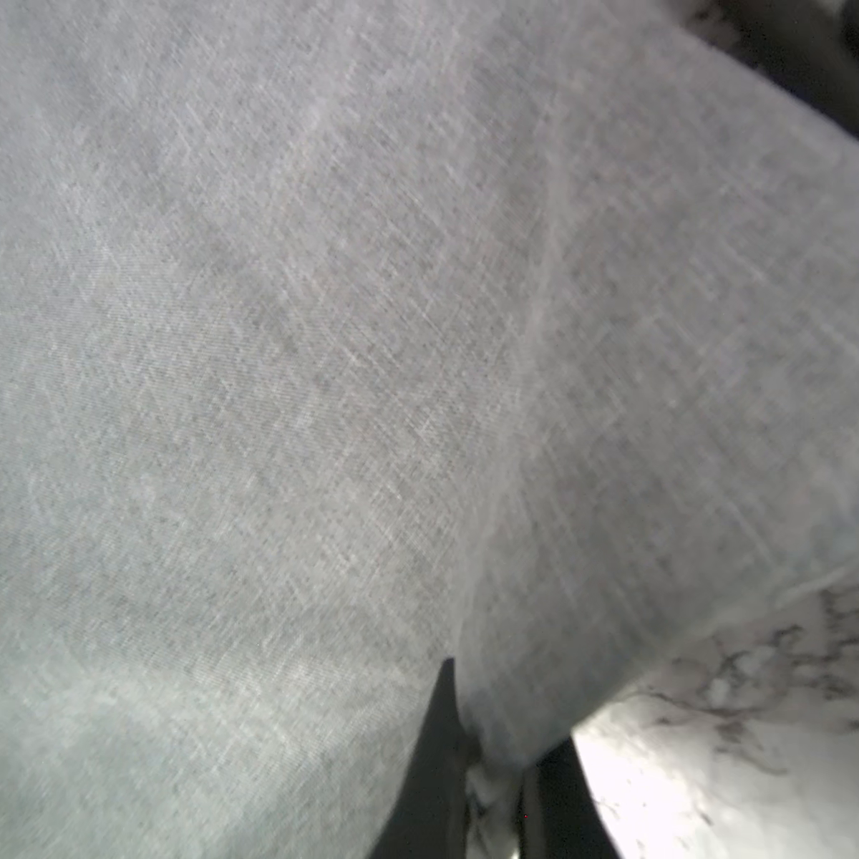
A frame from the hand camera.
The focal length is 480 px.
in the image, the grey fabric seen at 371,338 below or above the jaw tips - above
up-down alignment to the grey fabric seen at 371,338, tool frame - 2.2 inches up
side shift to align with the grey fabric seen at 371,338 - 1 inch left
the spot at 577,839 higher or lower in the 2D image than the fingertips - lower
